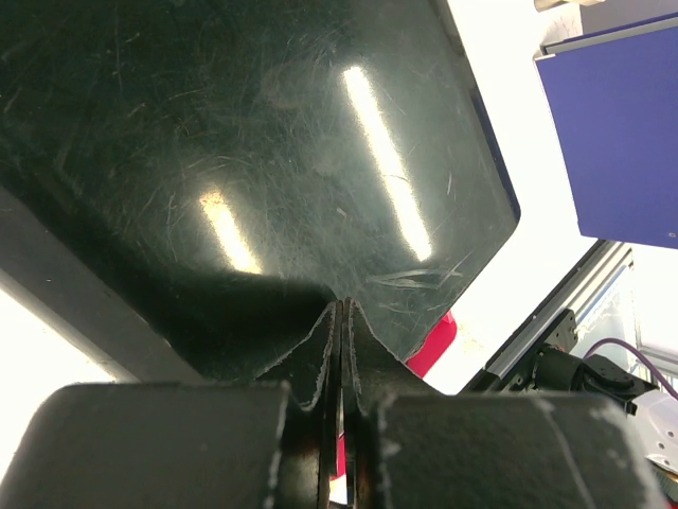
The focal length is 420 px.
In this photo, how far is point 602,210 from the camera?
1.832 feet

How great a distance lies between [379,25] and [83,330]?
0.14 metres

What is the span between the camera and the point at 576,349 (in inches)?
26.26

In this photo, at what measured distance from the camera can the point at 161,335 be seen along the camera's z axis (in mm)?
129

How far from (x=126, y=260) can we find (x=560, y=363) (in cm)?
57.7

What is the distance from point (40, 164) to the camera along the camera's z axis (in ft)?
0.33

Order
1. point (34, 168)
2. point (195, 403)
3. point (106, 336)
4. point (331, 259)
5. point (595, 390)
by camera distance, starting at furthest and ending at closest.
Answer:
point (595, 390), point (331, 259), point (106, 336), point (34, 168), point (195, 403)

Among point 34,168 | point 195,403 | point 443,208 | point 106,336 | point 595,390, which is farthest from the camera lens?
point 595,390

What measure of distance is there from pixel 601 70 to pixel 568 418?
20.85 inches

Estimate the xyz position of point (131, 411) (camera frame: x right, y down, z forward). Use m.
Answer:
(-0.017, 0.012, 0.032)

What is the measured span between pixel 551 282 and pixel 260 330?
0.56 m

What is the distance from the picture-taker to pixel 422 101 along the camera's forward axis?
6.50 inches

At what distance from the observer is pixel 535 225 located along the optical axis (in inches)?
21.36

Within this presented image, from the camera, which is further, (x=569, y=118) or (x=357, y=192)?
(x=569, y=118)

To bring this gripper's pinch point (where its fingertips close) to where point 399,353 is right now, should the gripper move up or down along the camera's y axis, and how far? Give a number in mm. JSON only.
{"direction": "down", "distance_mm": 23}

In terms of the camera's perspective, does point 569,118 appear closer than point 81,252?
No

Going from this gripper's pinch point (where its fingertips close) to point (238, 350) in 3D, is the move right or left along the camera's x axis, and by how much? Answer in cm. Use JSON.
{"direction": "left", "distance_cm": 3.4}

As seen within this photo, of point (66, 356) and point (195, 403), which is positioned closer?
point (195, 403)

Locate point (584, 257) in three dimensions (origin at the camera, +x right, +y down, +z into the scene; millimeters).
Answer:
(371, 2, 640)

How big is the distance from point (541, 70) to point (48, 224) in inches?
20.96

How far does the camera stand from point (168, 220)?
0.12 metres

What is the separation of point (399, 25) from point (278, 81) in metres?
0.06

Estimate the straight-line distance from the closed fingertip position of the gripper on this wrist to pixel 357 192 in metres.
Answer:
0.04

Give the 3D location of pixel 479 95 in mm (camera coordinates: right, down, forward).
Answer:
(61, -73, 189)

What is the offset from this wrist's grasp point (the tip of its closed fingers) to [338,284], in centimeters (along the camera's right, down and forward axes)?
(-0.1, -0.8, 0.6)

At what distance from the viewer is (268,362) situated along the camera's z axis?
144 millimetres

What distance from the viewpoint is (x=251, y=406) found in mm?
33
